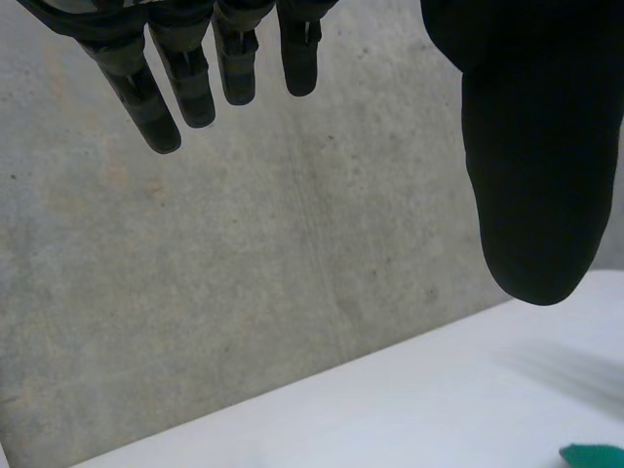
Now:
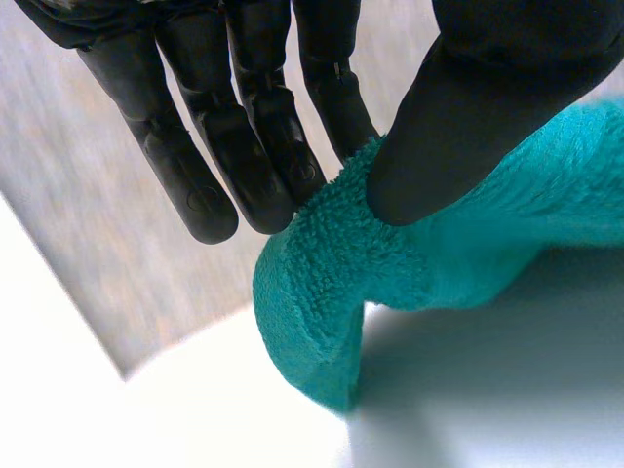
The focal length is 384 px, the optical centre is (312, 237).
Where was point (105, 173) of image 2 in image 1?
[61, 279]
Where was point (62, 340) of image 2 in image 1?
out of view
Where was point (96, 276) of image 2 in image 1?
[21, 377]
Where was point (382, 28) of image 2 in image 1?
[343, 197]
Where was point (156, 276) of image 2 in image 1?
[85, 385]
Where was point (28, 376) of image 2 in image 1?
out of view
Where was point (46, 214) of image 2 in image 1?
out of view
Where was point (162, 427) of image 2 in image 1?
out of view
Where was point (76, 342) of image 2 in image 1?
out of view
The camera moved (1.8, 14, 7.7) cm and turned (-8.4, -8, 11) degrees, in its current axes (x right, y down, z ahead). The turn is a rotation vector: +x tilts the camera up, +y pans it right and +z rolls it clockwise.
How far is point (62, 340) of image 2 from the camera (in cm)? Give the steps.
Match in image 1: out of view, so can't triangulate
Estimated depth ≈ 52.5 cm
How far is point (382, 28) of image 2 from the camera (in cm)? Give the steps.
Match in image 1: (343, 197)
Lens distortion: small
With the camera's turn undone = (343, 197) rotated by (8.4, 8, -11) degrees = (385, 127)
Parallax in y = 127 − 28 = 99 px
Pixels from centre = 127 − 237 = -110 px
Depth = (focal length × move down − pixels from centre × move ahead) ÷ parallax = (384 × 14 − (-110) × 7.7) ÷ 99 = (5376 − (-847)) ÷ 99 = 6223 ÷ 99 = 62.9 cm
